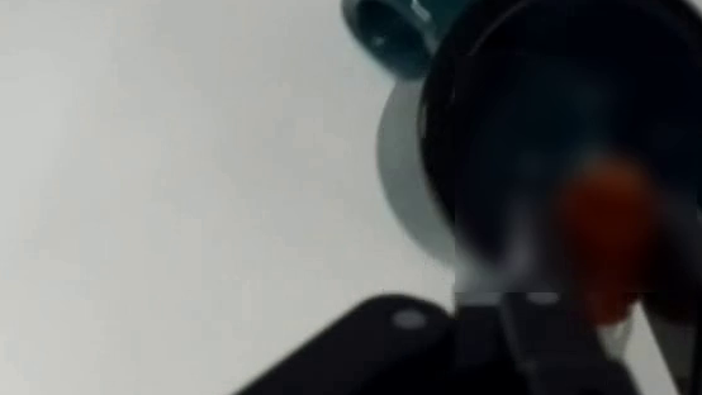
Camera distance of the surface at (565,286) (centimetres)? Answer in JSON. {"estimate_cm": 13}
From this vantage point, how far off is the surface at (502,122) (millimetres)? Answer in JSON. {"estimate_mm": 242}
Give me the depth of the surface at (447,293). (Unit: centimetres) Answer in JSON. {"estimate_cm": 35}
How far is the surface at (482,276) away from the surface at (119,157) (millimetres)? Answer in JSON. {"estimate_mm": 159}
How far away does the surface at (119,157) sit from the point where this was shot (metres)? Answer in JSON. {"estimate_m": 0.33}
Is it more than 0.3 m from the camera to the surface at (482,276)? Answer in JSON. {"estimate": false}
